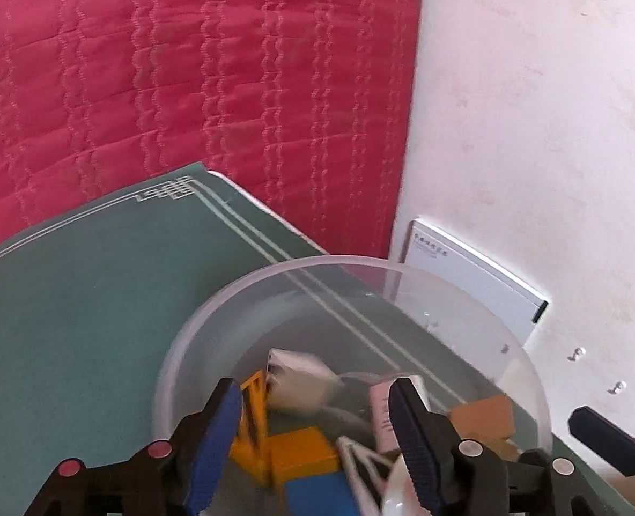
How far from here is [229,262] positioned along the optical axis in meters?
0.29

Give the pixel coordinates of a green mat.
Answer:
[21, 339]

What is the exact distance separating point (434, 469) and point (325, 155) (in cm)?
61.2

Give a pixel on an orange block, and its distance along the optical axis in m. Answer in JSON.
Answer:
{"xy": [302, 452], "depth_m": 0.133}

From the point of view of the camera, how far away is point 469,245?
0.76 meters

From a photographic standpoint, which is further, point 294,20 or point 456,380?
point 294,20

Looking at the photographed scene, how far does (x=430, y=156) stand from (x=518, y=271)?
1.133ft

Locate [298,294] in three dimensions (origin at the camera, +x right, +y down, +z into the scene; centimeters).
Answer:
(-1.4, 2.7, 24.1)

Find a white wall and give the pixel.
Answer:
(583, 109)

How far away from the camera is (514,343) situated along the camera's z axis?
0.621ft

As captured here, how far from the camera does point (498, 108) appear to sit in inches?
22.77

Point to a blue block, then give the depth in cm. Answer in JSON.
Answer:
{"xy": [318, 505], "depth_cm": 11.3}

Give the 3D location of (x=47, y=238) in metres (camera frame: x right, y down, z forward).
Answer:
(-0.335, -0.036, 0.310)

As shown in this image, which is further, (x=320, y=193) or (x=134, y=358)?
(x=320, y=193)

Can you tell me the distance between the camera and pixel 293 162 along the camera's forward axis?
0.58m

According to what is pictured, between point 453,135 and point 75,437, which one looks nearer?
point 75,437

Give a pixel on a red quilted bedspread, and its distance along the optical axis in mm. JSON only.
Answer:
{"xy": [128, 71], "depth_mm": 339}

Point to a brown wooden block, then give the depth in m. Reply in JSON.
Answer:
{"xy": [484, 417], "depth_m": 0.159}

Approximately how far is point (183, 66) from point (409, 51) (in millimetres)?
499

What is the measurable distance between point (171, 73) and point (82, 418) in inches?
16.99

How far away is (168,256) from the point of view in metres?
0.29

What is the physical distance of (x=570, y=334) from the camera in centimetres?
58.3

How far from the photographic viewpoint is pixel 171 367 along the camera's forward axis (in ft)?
0.52
